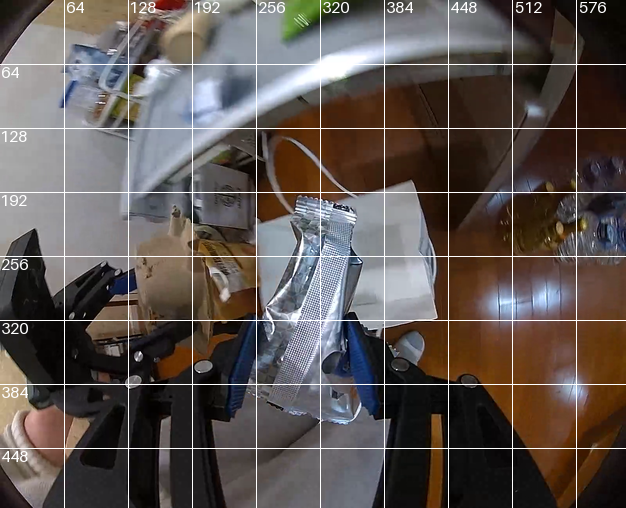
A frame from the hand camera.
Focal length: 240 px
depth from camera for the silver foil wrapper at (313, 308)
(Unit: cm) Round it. 11 centimetres
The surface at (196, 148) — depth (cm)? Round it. 16 centimetres
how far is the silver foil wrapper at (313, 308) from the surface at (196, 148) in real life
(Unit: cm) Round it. 15 centimetres
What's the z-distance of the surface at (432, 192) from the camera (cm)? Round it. 69 centimetres
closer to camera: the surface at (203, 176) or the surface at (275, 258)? the surface at (275, 258)
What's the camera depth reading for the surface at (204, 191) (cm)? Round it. 76 centimetres
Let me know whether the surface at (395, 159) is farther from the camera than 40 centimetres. yes
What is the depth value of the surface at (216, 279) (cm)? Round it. 69 centimetres
